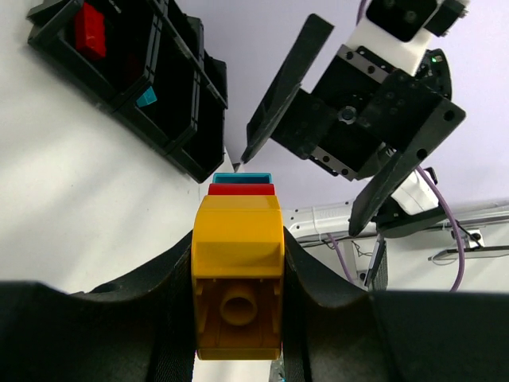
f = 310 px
With the camera turned upside down around its lens axis, which side of the red brick near 89,30 would the yellow brick near 238,270 be on, left or right?

left

Would a rightward swipe starting at the red brick near 89,30, as seen by the camera, head toward the yellow brick near 238,270?

yes

